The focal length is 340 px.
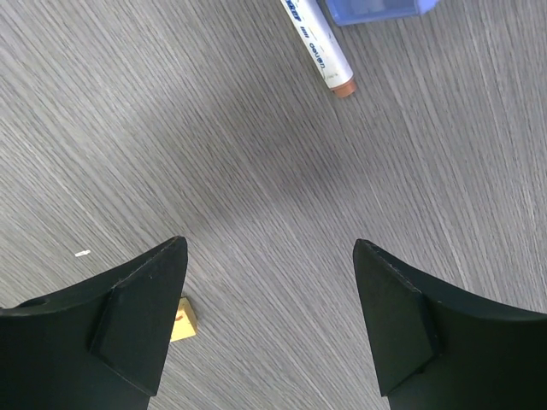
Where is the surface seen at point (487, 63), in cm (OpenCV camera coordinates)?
(11.0, -7.3, 17.0)

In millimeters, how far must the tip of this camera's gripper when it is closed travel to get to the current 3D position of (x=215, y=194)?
49

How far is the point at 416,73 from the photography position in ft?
0.551

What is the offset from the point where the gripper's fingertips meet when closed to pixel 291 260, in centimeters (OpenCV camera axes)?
(1.3, 1.6, 5.6)

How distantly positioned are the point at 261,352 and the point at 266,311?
37mm

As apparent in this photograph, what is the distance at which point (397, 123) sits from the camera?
17.8cm

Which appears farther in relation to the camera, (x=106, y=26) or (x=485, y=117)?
(x=485, y=117)

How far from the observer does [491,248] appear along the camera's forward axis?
22.2 centimetres

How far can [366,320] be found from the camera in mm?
131

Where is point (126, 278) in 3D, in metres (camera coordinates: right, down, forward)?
(-0.042, 0.021, 0.094)

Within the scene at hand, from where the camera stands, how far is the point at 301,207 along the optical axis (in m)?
0.191

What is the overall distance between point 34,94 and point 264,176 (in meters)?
0.113

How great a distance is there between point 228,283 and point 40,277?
10.6 centimetres

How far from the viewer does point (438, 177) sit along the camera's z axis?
194 millimetres

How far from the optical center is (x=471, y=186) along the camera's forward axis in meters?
0.200

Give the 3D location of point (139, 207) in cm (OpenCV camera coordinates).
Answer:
(-7.2, 0.2, 17.9)

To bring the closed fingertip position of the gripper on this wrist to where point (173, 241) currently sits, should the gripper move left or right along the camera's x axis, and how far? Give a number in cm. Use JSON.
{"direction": "left", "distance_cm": 3.8}

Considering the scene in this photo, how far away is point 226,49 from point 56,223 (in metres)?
0.126

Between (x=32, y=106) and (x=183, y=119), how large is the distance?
67 mm

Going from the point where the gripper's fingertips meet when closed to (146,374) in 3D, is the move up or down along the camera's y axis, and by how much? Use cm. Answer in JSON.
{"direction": "down", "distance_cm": 3.6}

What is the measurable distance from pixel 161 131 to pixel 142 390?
113 mm

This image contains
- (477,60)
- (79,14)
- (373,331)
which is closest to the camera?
(373,331)

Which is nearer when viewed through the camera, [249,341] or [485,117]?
[485,117]

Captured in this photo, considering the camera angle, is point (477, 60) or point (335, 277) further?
point (335, 277)

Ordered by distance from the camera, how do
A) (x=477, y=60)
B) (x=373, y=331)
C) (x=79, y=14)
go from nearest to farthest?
(x=373, y=331), (x=79, y=14), (x=477, y=60)

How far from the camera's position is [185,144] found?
168 millimetres

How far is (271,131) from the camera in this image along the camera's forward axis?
0.171 m
